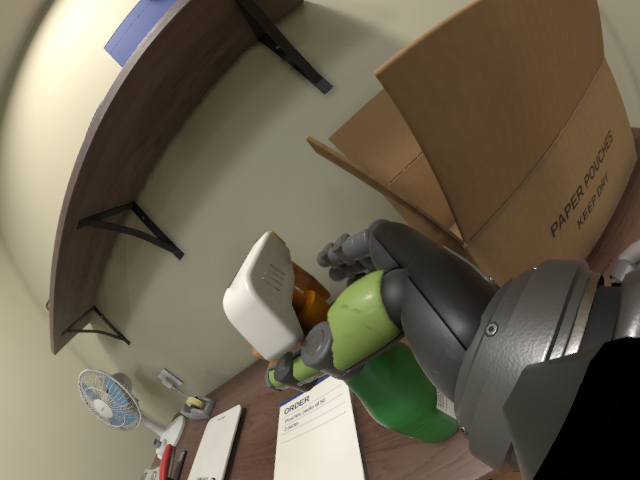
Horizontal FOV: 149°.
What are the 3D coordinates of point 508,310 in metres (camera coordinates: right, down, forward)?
(0.045, 0.017, 0.045)

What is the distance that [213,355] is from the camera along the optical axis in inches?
24.30

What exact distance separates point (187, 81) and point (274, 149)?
0.701 feet

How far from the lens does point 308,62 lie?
36.5 centimetres

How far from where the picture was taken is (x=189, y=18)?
19.9 centimetres

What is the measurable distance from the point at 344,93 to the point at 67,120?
2.634ft

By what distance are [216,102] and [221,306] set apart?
1.524ft

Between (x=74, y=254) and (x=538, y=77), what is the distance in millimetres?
707

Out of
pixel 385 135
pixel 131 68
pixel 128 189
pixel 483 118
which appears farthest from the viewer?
pixel 128 189

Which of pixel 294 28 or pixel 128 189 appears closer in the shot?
pixel 294 28

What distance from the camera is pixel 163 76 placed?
26.2cm

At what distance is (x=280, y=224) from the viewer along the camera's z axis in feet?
1.617

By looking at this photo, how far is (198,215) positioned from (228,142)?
169 mm

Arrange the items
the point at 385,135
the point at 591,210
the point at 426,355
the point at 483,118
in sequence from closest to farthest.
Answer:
the point at 426,355 < the point at 483,118 < the point at 591,210 < the point at 385,135

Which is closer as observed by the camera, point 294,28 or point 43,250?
point 294,28

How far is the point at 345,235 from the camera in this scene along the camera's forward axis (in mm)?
173

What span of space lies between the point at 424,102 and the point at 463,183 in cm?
5.0

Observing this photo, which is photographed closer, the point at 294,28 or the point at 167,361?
the point at 294,28

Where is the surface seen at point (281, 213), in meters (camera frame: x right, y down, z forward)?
(-0.077, -0.053, 0.486)

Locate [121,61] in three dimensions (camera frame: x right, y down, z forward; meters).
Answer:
(-0.271, -0.244, 0.194)

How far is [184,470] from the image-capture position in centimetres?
36.5

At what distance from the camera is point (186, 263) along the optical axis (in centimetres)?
52.4

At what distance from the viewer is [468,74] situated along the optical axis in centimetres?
6.8
